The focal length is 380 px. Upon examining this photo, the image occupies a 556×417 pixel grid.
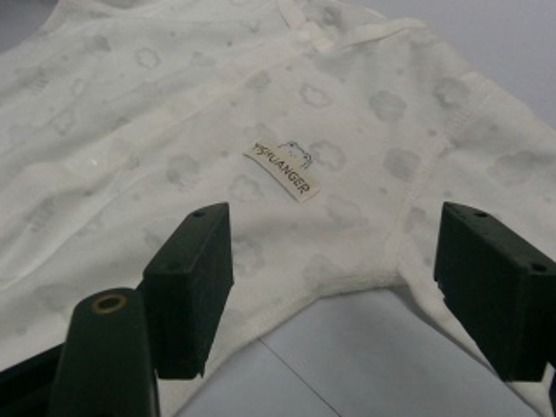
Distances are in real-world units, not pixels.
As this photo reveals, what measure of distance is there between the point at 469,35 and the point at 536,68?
0.042 m

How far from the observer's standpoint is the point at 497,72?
19.8cm

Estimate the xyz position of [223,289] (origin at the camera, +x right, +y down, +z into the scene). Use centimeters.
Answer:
(-1.3, 2.0, 9.3)

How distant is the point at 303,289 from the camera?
0.140 m

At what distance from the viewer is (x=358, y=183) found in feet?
0.532

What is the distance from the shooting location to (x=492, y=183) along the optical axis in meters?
0.156

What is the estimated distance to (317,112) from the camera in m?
0.186

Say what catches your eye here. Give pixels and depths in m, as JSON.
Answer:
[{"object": "small sewn label", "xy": [284, 169], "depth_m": 0.168}]

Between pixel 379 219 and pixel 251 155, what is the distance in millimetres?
65

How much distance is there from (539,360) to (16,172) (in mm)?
197

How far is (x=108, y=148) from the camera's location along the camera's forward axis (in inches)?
7.14

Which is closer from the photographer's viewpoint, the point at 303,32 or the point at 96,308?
the point at 96,308

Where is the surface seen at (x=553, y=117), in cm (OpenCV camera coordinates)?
(13.6, -4.5, 17.8)

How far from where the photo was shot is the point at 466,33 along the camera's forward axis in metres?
0.218

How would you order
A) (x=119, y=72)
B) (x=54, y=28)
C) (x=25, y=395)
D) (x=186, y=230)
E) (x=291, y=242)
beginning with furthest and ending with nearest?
(x=54, y=28) > (x=119, y=72) > (x=291, y=242) > (x=186, y=230) > (x=25, y=395)

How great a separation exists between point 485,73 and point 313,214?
132 mm

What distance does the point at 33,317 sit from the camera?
0.138 m

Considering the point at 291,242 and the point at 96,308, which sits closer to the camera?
the point at 96,308
